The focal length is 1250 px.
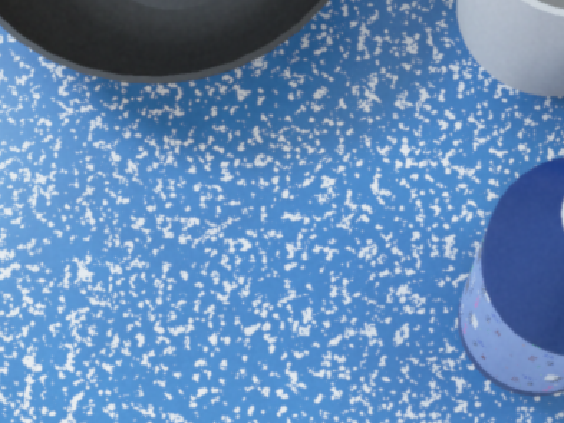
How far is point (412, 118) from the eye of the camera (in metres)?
0.581

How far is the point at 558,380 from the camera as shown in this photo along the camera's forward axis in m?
0.492

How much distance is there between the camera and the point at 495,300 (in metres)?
0.428

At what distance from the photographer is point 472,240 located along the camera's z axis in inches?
22.18

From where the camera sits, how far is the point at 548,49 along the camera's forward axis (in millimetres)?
528

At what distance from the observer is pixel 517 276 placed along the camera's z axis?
41.0cm

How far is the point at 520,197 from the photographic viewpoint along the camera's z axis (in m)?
0.418

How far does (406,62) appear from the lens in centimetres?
58.8
